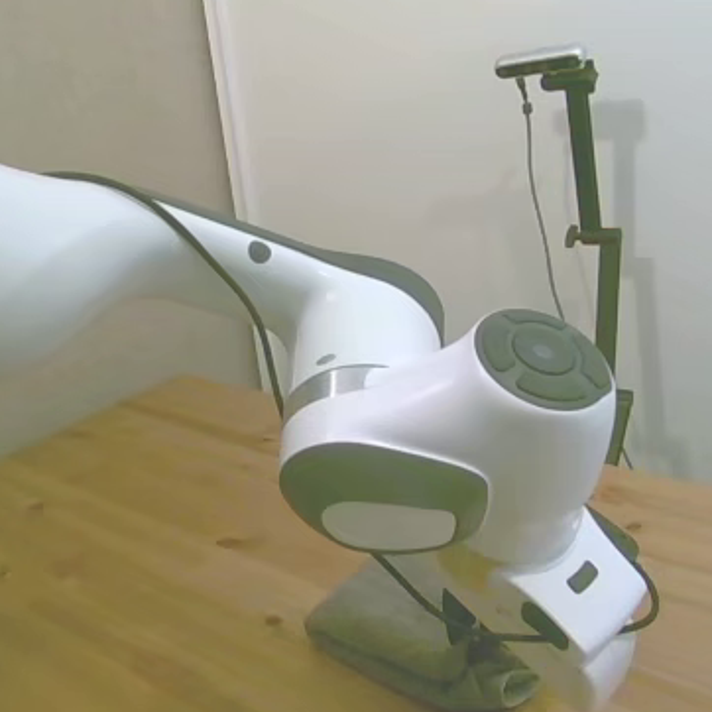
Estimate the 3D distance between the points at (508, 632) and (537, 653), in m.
0.023
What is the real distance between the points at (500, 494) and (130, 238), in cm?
23.2
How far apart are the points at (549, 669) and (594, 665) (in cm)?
5.9
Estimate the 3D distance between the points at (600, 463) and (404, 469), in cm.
10.2
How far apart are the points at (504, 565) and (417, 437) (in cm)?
11.8
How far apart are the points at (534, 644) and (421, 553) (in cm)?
9.7
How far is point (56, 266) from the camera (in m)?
0.342
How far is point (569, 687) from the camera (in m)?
0.485
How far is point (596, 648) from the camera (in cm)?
42.8
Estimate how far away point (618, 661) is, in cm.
45.3
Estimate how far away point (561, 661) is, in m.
0.479
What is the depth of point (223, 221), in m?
0.453
